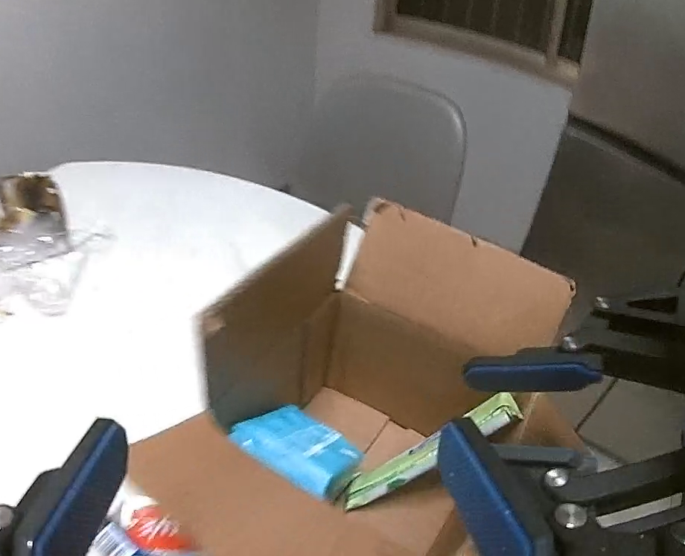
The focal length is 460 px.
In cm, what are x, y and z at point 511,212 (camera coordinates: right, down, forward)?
(70.6, -27.3, 180.9)

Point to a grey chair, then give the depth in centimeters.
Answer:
(383, 146), 106.8 centimeters

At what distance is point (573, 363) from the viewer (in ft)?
0.452

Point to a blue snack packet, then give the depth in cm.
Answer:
(294,451), 25.6 cm

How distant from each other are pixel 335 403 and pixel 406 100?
84.3 cm

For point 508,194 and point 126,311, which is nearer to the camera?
point 126,311

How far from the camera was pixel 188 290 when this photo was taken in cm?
47.3

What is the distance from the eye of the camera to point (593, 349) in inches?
5.34

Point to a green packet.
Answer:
(406,462)

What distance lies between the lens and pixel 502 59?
1.550 metres

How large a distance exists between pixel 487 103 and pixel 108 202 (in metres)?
1.493

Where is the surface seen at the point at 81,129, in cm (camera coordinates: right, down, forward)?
(-69.7, -41.8, 105.8)

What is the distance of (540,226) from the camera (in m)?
1.043

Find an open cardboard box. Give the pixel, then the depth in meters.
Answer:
(324, 548), 0.163 meters

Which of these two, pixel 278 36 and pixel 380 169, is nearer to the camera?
pixel 380 169

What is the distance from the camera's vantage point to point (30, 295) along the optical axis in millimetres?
417

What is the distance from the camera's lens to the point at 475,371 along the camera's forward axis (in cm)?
17.1

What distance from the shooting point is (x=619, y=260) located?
94.3cm

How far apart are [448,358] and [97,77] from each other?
1.180 m

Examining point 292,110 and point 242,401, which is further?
point 292,110

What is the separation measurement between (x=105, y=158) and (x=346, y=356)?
114.0 cm
